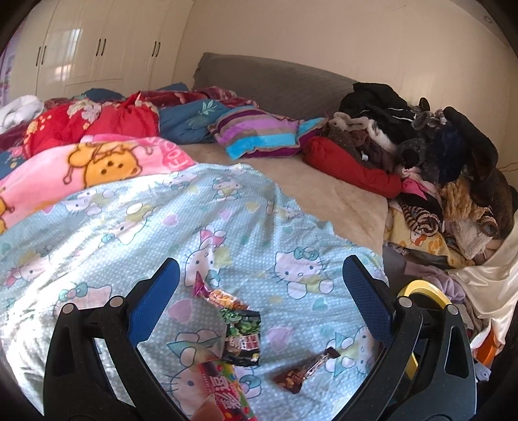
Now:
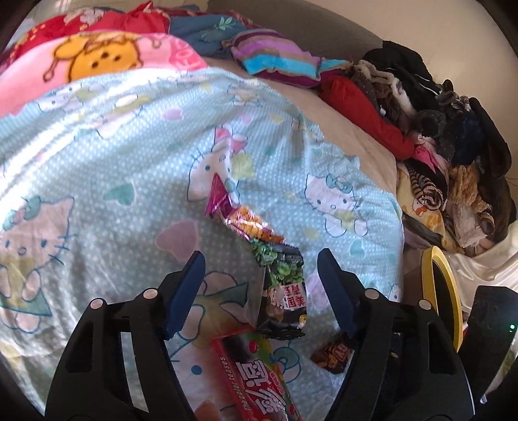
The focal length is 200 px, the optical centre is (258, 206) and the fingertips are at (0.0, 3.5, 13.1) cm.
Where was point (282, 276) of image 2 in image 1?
[244, 330]
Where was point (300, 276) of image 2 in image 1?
[257, 330]
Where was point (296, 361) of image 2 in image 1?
[258, 384]
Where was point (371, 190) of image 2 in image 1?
[339, 251]
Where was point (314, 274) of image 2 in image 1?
[273, 327]
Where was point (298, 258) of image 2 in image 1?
[257, 318]
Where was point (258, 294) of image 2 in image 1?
[223, 339]
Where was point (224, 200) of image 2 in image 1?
[202, 287]
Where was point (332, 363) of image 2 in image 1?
[289, 384]
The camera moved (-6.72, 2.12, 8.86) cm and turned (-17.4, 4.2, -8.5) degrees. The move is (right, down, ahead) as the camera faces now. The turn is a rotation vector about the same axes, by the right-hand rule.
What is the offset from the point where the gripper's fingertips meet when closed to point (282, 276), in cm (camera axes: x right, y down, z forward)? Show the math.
In image 1: (244, 330)
Lens distortion: too large to triangulate
Depth ≈ 14.2 cm
Right of the camera ≈ 1.8 cm
Down from the camera ≈ 5.3 cm
Offset = (right, down, depth) − fingertips = (1.8, 5.3, 14.2) − (0.0, 3.5, 13.1) = (1.8, 1.8, 1.1) cm
Is that point where the fingertips would close? no
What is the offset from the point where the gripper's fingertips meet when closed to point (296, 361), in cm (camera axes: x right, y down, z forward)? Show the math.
In image 1: (258, 384)
Lens distortion: too large to triangulate
Depth ≈ 11.5 cm
Right of the camera ≈ 2.9 cm
Down from the camera ≈ 11.8 cm
Offset = (right, down, depth) − fingertips = (2.9, 11.8, 11.5) − (0.0, 3.5, 13.1) = (2.9, 8.3, -1.6) cm
Is that point where the fingertips would close? no
